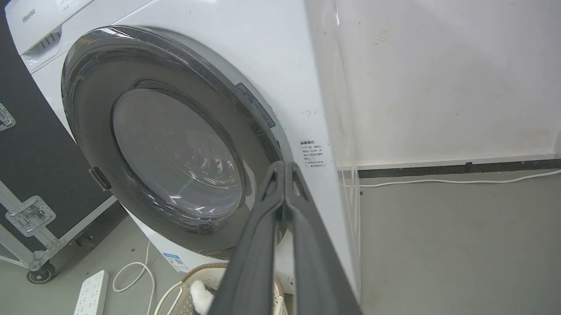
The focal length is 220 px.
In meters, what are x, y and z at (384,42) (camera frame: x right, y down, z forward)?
(0.323, -0.345, 0.649)

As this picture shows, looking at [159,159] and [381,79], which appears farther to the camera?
[381,79]

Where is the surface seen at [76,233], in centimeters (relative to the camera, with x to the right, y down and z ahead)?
(-92.6, 35.8, 94.0)

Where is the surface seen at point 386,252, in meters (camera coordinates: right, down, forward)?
(0.322, 0.291, 0.635)

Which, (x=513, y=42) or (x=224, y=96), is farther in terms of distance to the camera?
(x=513, y=42)

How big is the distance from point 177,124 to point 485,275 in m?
0.80

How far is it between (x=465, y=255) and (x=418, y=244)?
0.369ft

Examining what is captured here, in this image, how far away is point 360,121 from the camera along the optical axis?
799mm

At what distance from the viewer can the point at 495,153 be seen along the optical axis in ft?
2.35

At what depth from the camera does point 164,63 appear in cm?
26.0

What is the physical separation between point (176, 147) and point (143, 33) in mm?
242

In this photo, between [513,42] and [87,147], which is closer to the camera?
[87,147]

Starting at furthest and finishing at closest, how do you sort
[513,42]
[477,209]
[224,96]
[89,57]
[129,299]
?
[129,299]
[477,209]
[513,42]
[89,57]
[224,96]

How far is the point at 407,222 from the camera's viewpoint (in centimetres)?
69.7

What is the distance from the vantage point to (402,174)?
0.86 m

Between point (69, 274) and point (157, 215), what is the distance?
2.974 feet

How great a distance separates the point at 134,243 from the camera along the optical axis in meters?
1.00

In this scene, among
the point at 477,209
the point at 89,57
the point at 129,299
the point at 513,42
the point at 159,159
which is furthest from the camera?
the point at 129,299

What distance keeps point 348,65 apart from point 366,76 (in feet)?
0.23

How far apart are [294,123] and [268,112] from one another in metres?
0.04

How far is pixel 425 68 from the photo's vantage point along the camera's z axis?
0.65 meters

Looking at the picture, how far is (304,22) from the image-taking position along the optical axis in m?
0.23

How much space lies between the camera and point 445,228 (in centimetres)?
64.1
